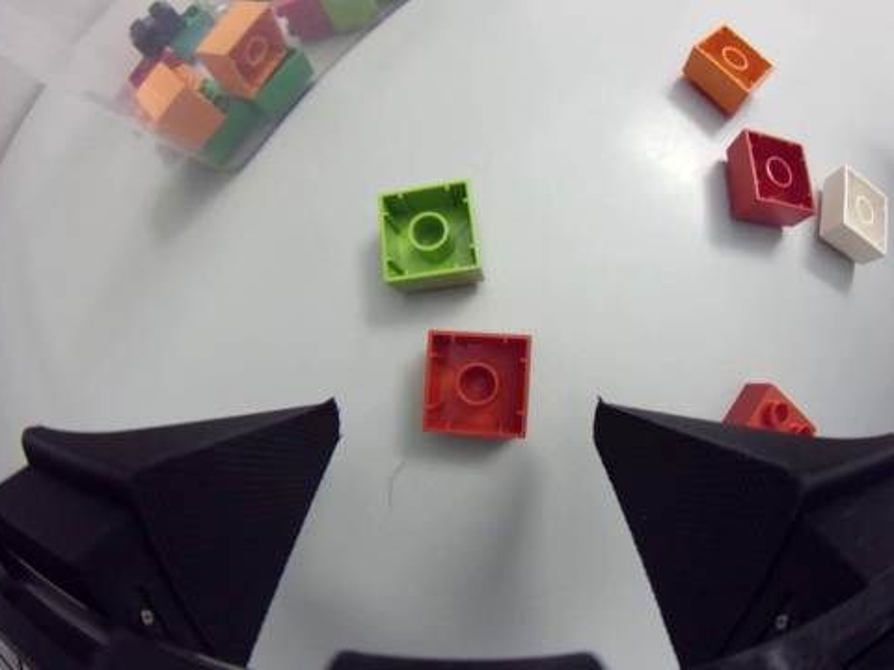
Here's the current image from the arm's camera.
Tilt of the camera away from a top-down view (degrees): 10
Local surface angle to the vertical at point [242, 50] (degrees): 5
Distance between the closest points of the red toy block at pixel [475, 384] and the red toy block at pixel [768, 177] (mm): 95
